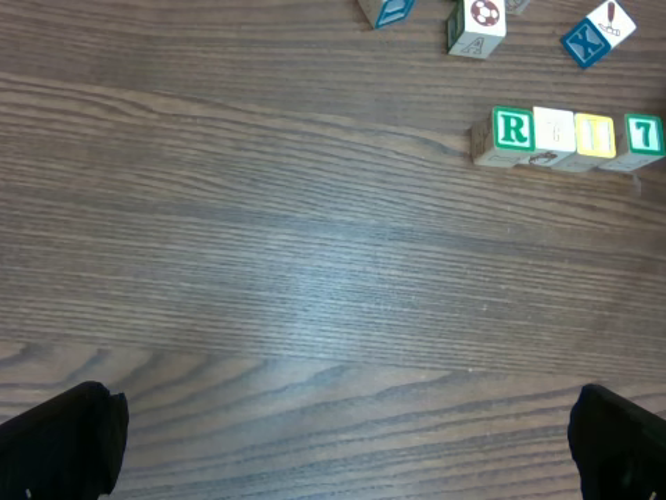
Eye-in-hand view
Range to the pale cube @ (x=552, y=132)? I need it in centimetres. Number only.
30.0

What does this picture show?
It shows a wood-grain surface with several letter and picture blocks near the top right, and two black gripper fingers at the bottom corners.

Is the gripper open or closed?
The gripper is open.

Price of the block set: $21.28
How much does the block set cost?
The block set costs $21.28.

